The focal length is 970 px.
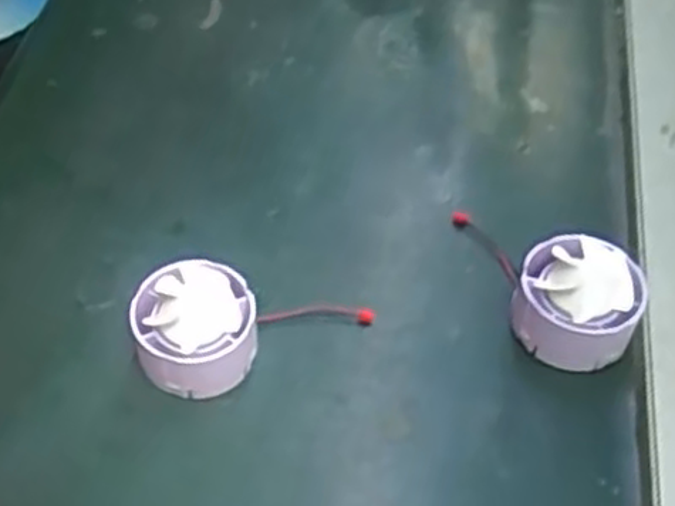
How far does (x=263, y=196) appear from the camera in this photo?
0.42 meters

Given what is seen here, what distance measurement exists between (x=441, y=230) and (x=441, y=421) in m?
0.09

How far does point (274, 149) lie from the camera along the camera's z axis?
44.6 centimetres

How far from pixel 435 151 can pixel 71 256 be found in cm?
17.0

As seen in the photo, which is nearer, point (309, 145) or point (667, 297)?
point (667, 297)

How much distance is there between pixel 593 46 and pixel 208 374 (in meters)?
0.27

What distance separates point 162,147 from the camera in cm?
45.0

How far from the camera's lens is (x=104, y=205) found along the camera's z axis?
422 mm

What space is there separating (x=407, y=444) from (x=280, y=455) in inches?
1.84

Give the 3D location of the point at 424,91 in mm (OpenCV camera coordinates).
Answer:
(42, -79, 473)

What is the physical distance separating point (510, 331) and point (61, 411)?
0.577 ft

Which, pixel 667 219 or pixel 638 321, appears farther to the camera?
pixel 667 219

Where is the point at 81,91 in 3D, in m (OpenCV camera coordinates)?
(-0.126, -0.079, 0.469)

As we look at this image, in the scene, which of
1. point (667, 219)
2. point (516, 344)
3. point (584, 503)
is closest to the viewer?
point (584, 503)

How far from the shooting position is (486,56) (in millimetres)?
511

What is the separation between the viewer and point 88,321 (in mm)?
386

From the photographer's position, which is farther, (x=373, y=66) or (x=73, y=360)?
(x=373, y=66)

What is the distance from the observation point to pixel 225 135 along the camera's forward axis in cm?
45.4

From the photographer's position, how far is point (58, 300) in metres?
0.39

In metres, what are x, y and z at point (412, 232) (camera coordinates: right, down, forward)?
(0.032, -0.009, 0.419)

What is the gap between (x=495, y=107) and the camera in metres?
0.47

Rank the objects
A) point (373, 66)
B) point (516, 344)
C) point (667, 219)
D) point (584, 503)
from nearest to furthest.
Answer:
point (584, 503) → point (516, 344) → point (667, 219) → point (373, 66)

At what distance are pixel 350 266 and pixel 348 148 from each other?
6.8 cm
